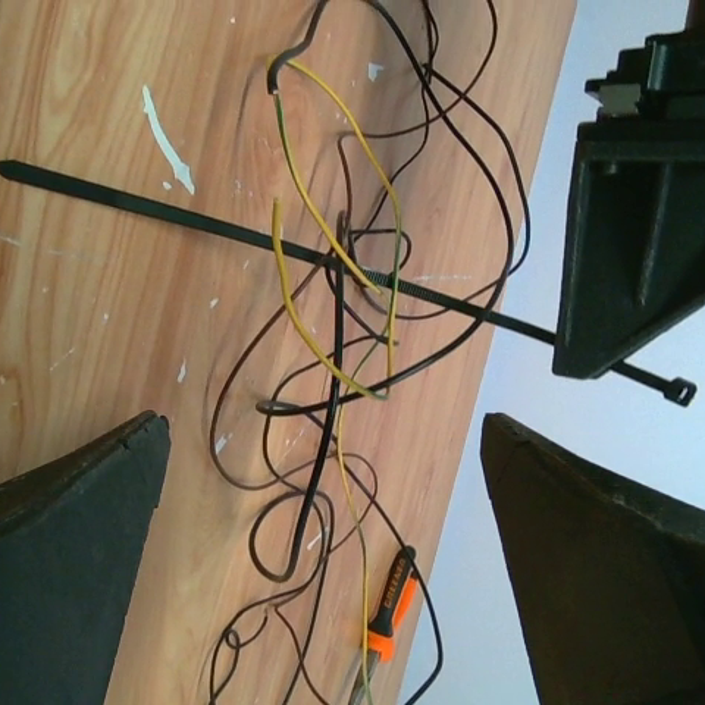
### Compute the depth of the orange-handled pliers in camera coordinates.
0.509 metres.

### Must the end effector translate rightward to align with the orange-handled pliers?
Yes.

